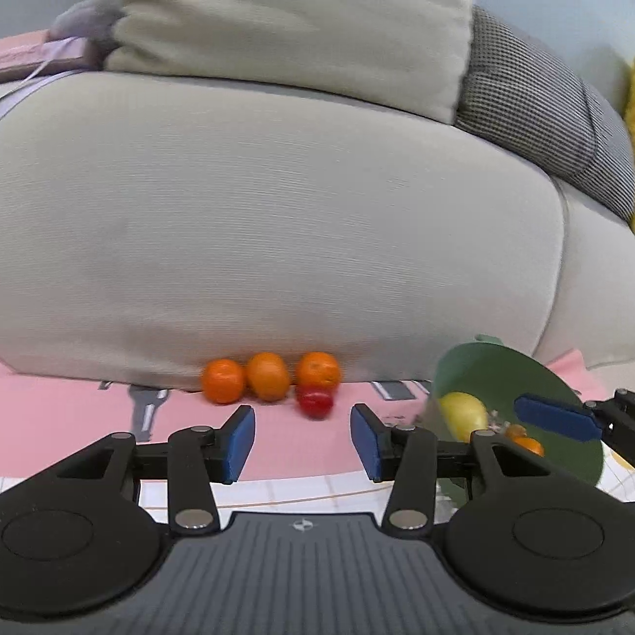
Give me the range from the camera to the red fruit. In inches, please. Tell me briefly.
12.4 in, roughly.
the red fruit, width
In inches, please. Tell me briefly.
1.2 in, roughly.
